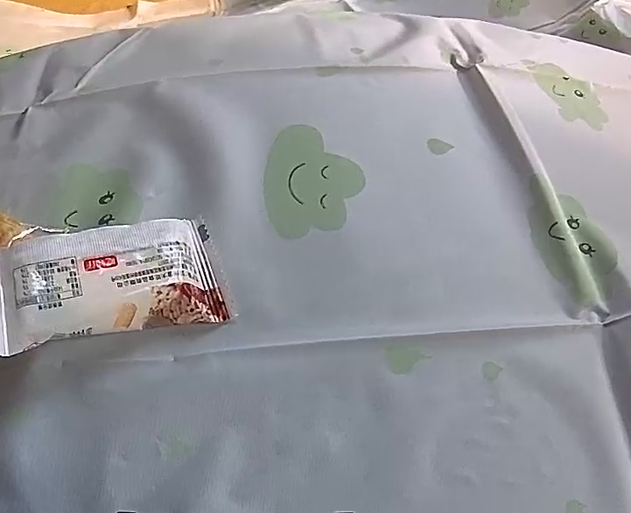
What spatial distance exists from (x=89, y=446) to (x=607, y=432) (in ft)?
0.63

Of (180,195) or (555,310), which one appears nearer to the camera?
(555,310)

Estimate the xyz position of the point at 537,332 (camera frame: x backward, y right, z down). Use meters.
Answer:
(-0.201, 0.089, 0.026)

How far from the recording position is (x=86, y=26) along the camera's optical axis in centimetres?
68.4

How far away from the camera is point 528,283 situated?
0.707ft

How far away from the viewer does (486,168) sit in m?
0.25

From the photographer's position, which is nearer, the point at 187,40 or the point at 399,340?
the point at 399,340

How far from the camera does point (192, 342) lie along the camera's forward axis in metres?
0.19

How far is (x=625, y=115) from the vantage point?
11.70 inches

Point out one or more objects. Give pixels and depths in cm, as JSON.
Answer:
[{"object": "white wrapped snack bar", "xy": [107, 284], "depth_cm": 18.5}]

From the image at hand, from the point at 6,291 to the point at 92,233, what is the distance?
0.135 ft

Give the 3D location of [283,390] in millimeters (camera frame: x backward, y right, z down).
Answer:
(-182, -11, 47)

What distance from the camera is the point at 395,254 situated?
0.22 m

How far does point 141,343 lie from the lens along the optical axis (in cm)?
19.0

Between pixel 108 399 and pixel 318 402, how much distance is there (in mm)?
75

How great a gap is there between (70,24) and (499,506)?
78.8 centimetres

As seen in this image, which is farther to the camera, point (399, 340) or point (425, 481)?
point (399, 340)

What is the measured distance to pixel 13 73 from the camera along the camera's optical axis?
11.77 inches
